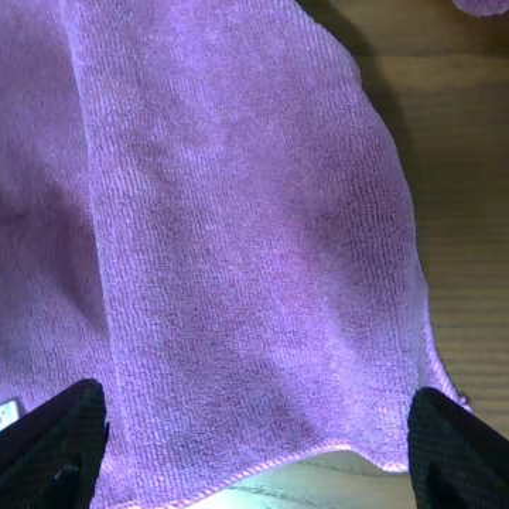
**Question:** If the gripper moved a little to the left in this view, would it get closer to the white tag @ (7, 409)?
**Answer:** yes

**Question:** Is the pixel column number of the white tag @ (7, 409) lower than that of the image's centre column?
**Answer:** yes

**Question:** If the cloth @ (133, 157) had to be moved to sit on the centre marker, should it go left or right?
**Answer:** right

